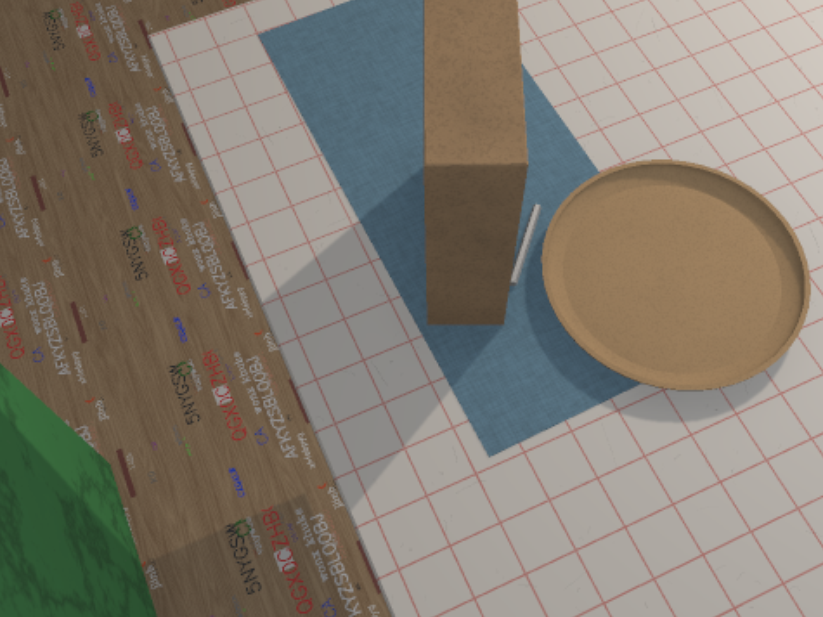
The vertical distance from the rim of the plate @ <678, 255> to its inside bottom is 0.4 inches.
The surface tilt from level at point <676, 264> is 0 degrees.
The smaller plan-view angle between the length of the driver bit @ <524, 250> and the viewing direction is 21 degrees.
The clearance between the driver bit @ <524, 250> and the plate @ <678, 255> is 0.5 inches.
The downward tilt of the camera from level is 62 degrees.
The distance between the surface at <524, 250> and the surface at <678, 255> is 4.8 inches.
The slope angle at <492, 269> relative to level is 90 degrees.
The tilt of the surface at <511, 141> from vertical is 90 degrees.
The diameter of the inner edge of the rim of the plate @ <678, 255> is 7.8 inches.
